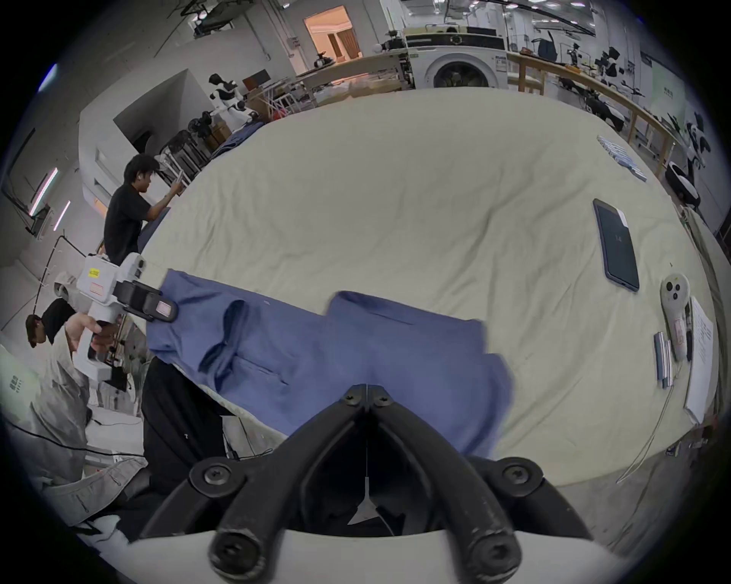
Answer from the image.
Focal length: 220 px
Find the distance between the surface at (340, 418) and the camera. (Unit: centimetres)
about 7.6 centimetres

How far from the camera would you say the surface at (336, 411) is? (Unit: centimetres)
about 8.0 centimetres

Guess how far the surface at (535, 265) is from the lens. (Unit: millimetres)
about 208 millimetres

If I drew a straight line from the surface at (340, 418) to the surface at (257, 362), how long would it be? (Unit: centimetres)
about 19.2 centimetres

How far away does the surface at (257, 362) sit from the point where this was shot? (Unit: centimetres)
about 22.5 centimetres

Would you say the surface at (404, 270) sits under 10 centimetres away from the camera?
no

